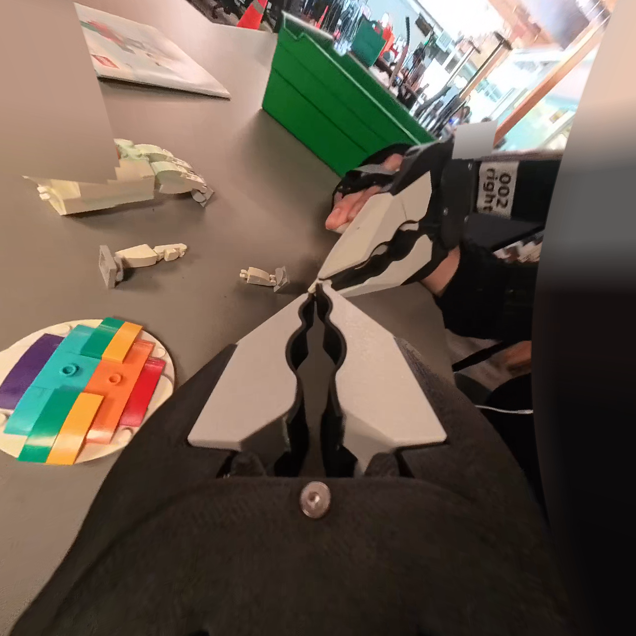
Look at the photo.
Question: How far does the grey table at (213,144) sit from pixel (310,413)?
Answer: ~282 mm

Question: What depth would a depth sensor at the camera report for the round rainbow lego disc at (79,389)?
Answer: ~108 mm

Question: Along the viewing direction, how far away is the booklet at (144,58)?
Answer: ~283 mm

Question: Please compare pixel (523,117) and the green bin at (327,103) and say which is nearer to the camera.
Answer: the green bin at (327,103)

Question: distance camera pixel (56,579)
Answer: ~44 mm

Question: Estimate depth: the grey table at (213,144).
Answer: ~276 mm

